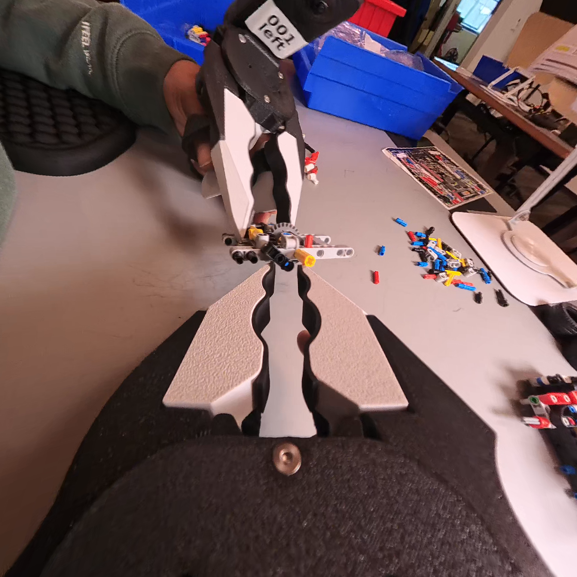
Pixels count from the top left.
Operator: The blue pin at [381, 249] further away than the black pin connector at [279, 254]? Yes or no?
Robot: Yes.
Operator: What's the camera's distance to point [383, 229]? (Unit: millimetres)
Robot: About 308 mm from the camera.
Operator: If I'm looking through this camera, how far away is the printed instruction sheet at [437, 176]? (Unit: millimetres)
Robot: 452 mm.
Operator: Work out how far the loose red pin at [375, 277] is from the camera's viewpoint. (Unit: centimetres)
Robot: Roughly 24.9 cm.
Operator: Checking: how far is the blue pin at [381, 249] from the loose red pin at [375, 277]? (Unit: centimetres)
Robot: Close to 4.5 cm.
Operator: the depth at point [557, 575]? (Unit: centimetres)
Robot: 15.2 cm or so.
